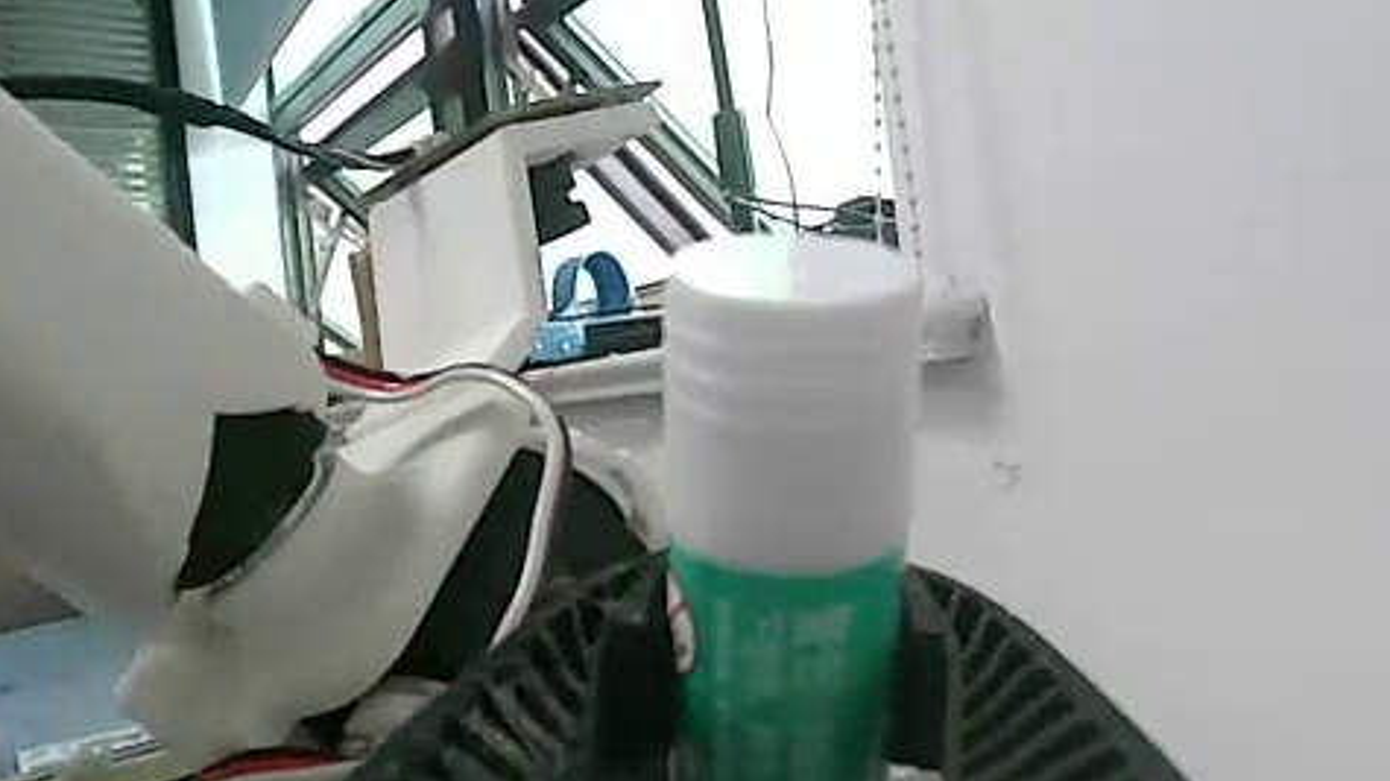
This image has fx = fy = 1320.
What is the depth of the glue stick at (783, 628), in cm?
11.9
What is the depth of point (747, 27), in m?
1.178
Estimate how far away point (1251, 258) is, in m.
0.548
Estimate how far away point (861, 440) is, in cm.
11.3
